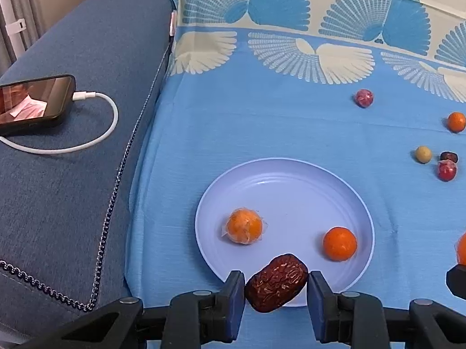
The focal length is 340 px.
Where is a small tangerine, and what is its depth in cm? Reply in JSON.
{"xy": [340, 242], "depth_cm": 34.6}
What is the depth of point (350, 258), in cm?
35.5
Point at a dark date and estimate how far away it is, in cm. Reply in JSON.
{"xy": [450, 156], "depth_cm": 47.8}
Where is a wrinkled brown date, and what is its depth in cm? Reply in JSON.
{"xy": [275, 283], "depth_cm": 14.2}
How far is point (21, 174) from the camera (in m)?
0.210
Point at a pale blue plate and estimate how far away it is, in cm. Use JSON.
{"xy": [287, 184], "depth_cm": 41.5}
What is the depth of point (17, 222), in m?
0.194
